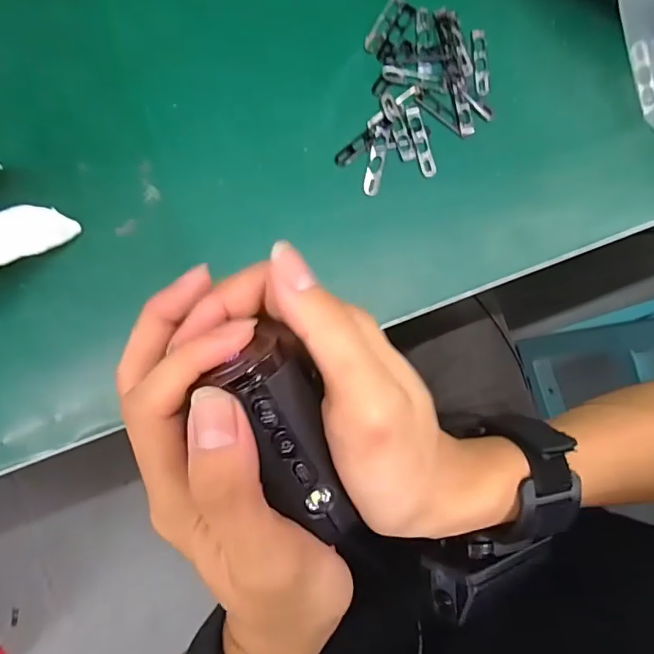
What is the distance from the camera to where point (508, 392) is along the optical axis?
44.9 centimetres

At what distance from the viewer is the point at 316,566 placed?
15.8 centimetres

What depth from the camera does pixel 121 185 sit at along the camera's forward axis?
0.982 ft

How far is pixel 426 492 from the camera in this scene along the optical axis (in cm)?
16.8

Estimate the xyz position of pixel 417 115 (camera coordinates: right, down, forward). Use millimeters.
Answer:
(59, -137, 309)

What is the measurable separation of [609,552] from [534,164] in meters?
0.239

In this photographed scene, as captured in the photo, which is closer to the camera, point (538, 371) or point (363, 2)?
point (363, 2)

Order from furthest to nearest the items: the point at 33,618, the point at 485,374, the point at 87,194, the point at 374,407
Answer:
the point at 33,618, the point at 485,374, the point at 87,194, the point at 374,407

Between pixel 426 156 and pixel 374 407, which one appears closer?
pixel 374 407

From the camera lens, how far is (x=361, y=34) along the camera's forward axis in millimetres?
317

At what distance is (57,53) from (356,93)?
0.190m

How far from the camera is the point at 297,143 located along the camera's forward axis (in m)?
0.307

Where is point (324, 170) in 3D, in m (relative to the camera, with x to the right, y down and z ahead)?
(-0.001, -0.100, 0.307)

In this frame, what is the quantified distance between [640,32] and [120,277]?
364 millimetres

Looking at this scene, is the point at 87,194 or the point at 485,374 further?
the point at 485,374

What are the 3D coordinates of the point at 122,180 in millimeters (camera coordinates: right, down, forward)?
(-125, -90, 300)

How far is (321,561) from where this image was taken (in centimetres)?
16.1

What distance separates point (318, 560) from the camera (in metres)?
0.158

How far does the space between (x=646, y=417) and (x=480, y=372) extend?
20.1 cm

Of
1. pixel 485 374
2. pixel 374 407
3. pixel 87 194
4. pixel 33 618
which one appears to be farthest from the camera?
pixel 33 618

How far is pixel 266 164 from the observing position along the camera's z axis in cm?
30.5

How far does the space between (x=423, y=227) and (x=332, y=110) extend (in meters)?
0.096
